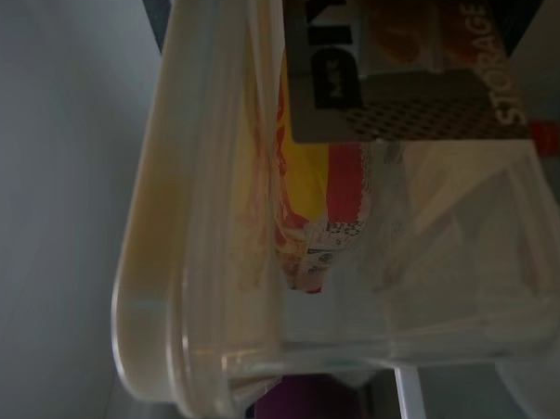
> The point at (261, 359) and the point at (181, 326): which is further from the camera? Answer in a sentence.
Given the point at (261, 359) and the point at (181, 326), the farther one from the lens is the point at (261, 359).
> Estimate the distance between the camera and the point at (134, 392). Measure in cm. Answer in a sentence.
The distance between the camera and the point at (134, 392) comes out to 4.9 cm.
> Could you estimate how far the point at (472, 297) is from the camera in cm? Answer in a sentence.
The point at (472, 297) has a depth from the camera of 6.0 cm.
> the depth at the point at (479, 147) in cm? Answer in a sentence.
By my estimate, the point at (479, 147) is 6.2 cm from the camera.
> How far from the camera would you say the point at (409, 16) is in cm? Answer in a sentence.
In camera coordinates, the point at (409, 16) has a depth of 6.1 cm.
